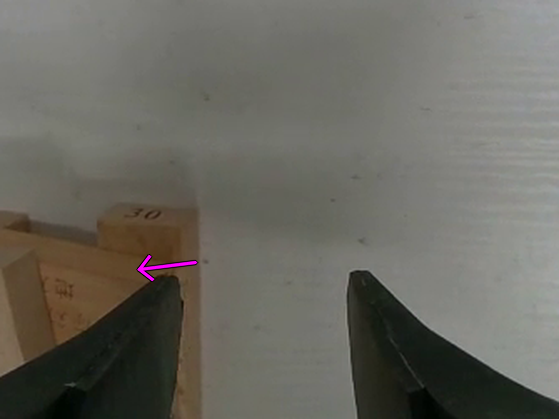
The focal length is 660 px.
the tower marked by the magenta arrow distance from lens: 16.8 cm
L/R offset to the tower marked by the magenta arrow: left: 3.2 cm
